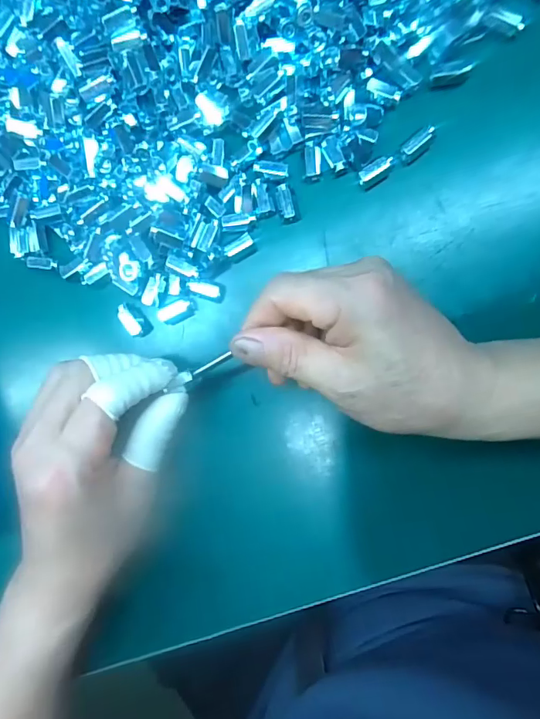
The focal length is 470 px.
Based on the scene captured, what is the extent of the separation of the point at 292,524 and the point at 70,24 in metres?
0.325

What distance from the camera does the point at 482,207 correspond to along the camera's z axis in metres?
0.280

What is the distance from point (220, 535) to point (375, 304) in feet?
0.615

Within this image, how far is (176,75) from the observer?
0.277 m

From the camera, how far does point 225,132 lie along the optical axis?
293 mm

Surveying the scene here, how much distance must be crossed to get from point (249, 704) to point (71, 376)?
13.30 inches

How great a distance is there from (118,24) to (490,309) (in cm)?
27.1

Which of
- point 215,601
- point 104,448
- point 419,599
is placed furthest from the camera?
point 419,599

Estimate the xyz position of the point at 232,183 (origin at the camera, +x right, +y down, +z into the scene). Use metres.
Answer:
(-0.023, -0.109, 0.288)

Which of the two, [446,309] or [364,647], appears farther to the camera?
[364,647]

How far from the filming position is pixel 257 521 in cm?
30.8

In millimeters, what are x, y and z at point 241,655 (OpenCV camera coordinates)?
(-25, 254, 414)

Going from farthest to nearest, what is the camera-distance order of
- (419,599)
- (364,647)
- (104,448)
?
(419,599), (364,647), (104,448)

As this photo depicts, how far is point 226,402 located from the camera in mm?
306

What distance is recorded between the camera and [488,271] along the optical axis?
0.282 m

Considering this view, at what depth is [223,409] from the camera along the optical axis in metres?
0.307

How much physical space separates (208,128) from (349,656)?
0.385 meters

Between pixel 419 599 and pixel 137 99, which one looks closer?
pixel 137 99

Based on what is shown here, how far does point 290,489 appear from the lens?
0.995 ft

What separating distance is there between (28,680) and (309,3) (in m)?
0.401

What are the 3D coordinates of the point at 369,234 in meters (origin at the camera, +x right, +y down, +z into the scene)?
(0.062, -0.077, 0.292)

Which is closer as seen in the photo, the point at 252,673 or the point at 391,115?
the point at 391,115

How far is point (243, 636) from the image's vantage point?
41.6 cm
